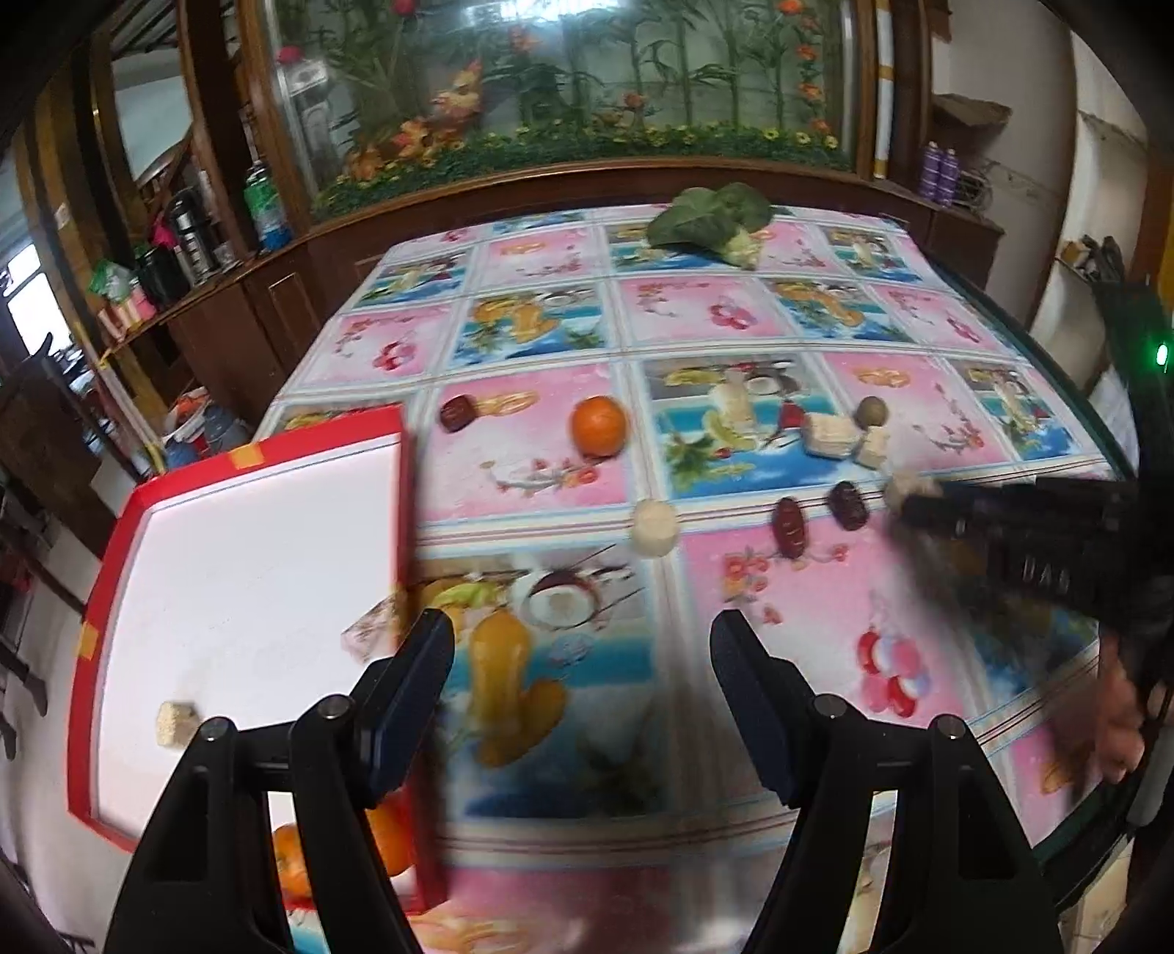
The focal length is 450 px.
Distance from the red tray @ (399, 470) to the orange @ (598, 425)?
Roughly 10.8 cm.
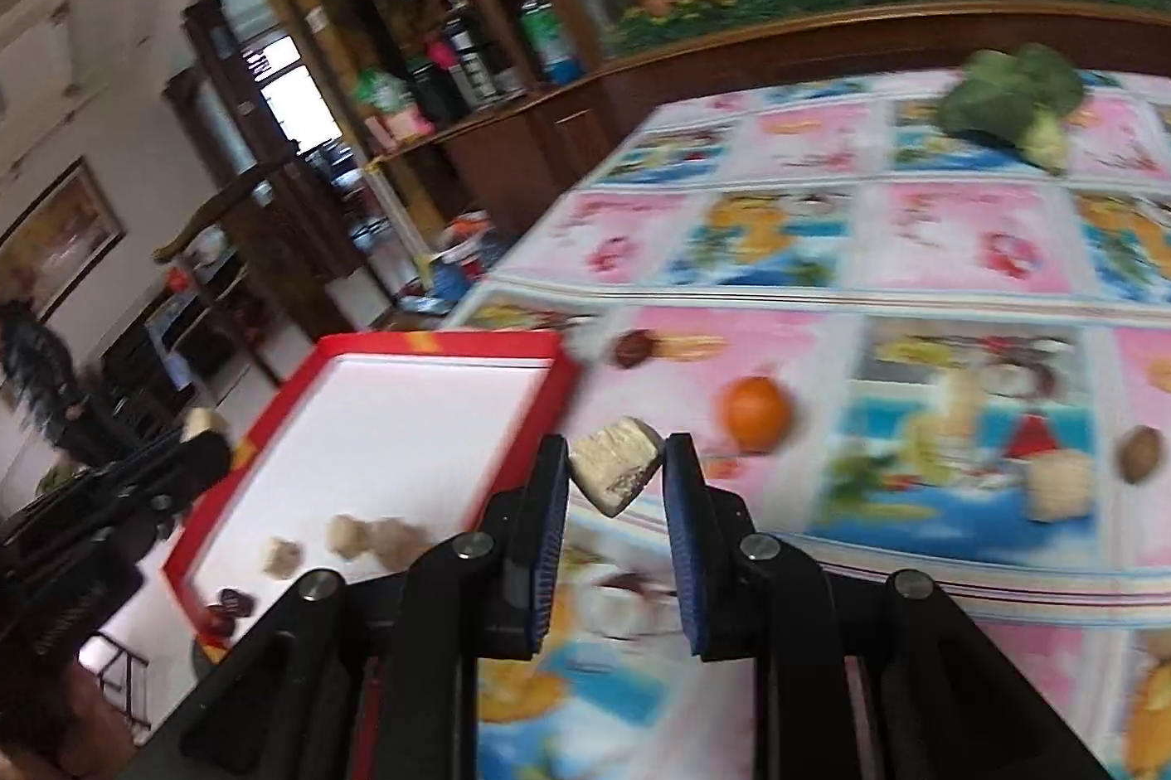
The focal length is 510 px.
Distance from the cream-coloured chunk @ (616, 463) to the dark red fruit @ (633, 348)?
Roughly 18.1 cm.
